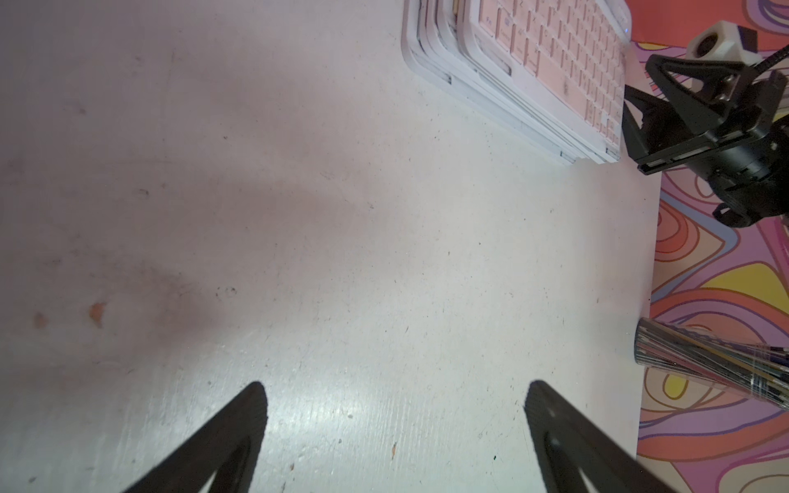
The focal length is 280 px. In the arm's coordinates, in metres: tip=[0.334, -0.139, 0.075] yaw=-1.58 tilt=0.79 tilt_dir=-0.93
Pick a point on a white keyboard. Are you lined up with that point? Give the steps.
White keyboard: pixel (530, 58)
Spot straight below the gripper: (322, 344)
Offset right in the picture ≈ 0.135 m
Offset up in the picture ≈ 0.167 m
Picture right, in the arm's axes = (cos(yaw), sin(yaw)) = (cos(-1.58), sin(-1.58)) = (-0.009, -1.000)
Picture up, in the arm's axes = (-sin(yaw), cos(yaw)) = (1.000, -0.009)
Move = offset right * picture right + offset up * picture up = 0.135 * (-0.009, -1.000) + 0.167 * (1.000, -0.009) = (0.166, -0.137) m
Target = tip + move = (0.334, -0.139) + (0.166, -0.137) = (0.500, -0.276) m
Length of the move = sqrt(0.166^2 + (-0.137)^2) = 0.215 m
Lined up (within 0.02 m)? 0.215 >= 0.02, so no
